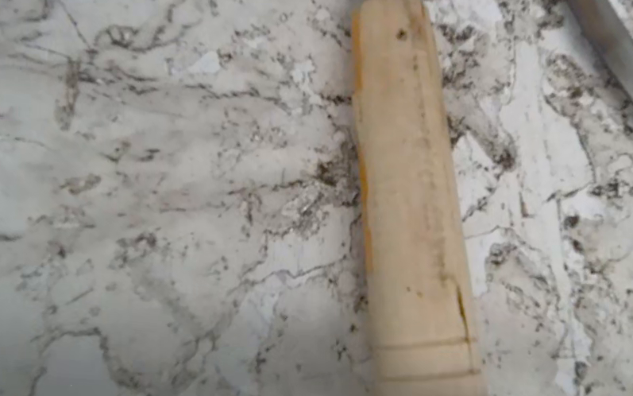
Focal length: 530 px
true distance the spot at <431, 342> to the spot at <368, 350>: 21 mm
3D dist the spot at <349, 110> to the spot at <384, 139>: 22 mm
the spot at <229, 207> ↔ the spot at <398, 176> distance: 41 mm
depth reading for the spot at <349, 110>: 140 mm
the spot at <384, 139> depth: 121 mm
